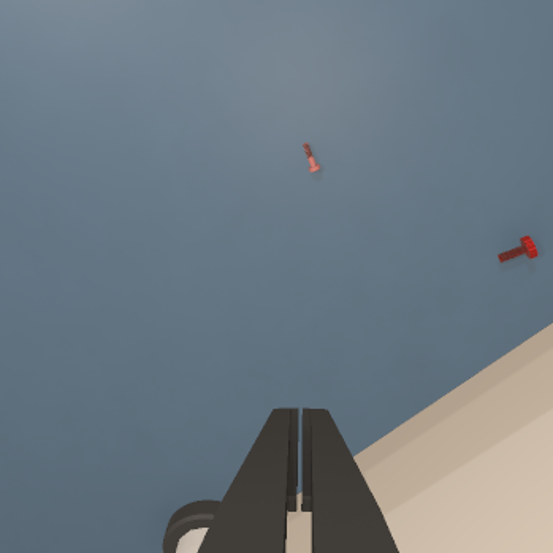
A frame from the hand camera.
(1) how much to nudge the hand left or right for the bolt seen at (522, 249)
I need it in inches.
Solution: 7.2 in right
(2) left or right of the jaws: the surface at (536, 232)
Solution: right
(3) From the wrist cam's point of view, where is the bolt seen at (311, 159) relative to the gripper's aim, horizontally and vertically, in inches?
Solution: 0.2 in right, 0.5 in up
